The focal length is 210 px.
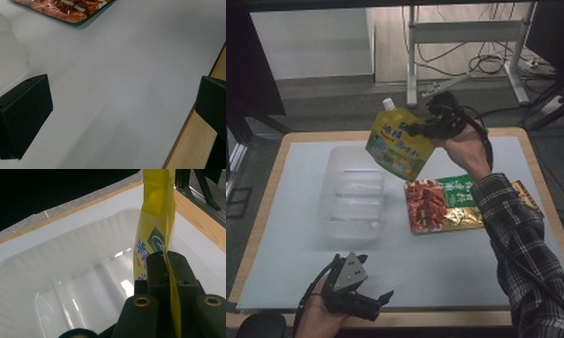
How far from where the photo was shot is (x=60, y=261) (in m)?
0.357

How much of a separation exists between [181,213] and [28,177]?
96.2cm

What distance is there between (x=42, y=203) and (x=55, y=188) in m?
0.122

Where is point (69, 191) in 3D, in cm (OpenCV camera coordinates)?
(-25.8, -37.6, 132.1)

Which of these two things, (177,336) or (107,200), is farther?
(107,200)

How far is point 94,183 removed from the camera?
1.347 m

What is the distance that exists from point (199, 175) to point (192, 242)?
110.2cm

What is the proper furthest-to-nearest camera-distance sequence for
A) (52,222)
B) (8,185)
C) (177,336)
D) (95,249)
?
(8,185) > (52,222) > (95,249) > (177,336)

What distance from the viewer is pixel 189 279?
78 mm

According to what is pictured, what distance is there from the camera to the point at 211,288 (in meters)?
0.318

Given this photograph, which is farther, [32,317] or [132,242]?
[132,242]

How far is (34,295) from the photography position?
371mm

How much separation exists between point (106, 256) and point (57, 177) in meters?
0.980

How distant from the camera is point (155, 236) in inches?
5.13

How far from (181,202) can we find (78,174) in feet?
2.990

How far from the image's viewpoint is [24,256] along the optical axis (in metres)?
0.325

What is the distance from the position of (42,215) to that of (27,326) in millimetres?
1353

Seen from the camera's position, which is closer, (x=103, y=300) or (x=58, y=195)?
(x=103, y=300)

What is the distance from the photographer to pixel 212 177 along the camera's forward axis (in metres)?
1.252

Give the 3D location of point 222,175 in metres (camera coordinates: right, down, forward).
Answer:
(0.854, -0.609, 1.495)

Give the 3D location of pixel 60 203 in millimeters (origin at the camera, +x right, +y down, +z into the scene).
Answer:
(-316, -313, 1357)

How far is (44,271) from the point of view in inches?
14.00

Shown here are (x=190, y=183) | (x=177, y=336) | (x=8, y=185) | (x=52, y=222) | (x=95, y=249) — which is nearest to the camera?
(x=177, y=336)
